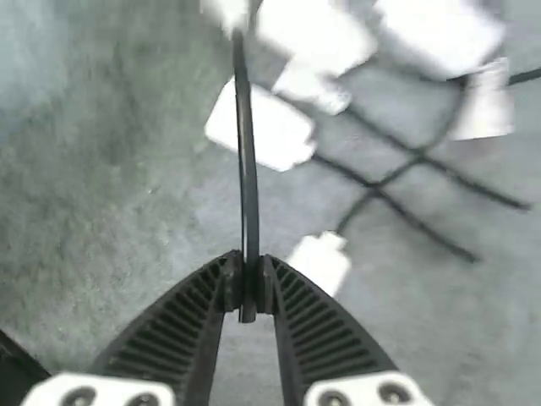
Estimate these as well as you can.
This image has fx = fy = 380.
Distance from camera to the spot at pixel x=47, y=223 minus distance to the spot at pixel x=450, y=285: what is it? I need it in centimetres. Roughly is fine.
-4
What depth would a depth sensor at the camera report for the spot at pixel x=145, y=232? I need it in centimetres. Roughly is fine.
22
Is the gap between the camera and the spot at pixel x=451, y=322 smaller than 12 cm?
nope
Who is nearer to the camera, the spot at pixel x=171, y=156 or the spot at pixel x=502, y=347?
spot at pixel x=171, y=156
